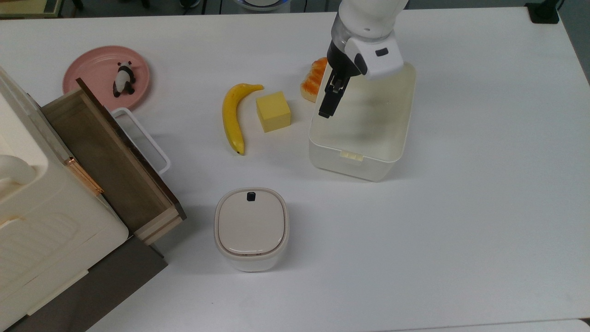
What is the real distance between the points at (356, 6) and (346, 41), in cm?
6.3
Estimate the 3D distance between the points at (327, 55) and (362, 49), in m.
0.102
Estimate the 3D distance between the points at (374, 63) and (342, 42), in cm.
6.2
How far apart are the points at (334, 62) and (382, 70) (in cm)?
9.9
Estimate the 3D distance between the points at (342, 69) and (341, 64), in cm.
1.1
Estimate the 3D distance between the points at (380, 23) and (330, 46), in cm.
11.7
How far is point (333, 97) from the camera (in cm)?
70.6
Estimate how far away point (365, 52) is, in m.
0.610
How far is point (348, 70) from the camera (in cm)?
68.4
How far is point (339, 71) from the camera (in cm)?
69.3
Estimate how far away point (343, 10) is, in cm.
60.2
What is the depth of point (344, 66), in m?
0.678
